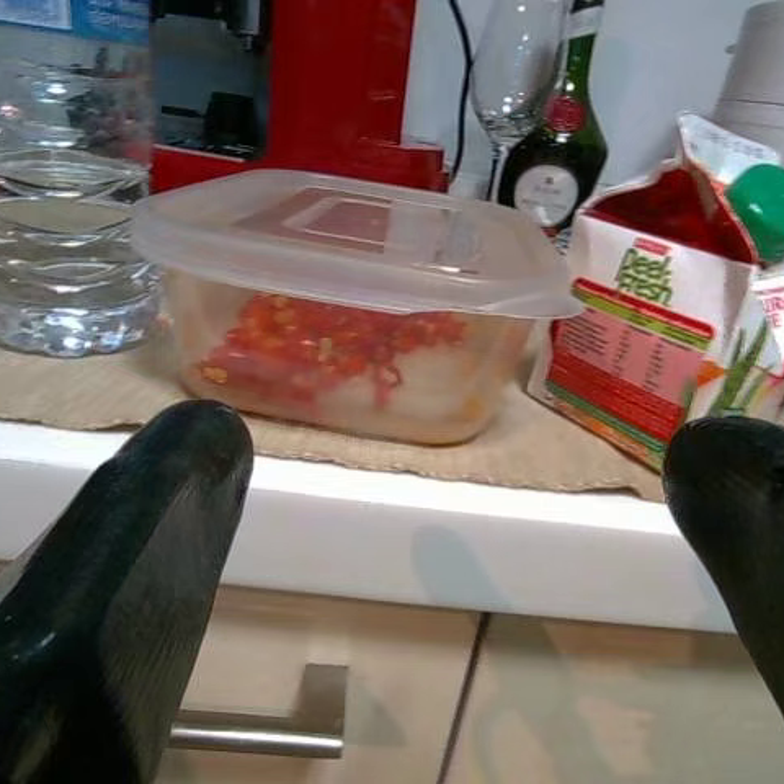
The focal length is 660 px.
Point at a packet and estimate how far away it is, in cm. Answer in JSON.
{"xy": [694, 327], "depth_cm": 18.5}
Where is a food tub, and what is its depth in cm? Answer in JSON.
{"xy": [365, 309], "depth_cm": 18.2}
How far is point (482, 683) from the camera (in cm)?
20.9
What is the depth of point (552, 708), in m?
0.213
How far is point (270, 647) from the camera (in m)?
0.203
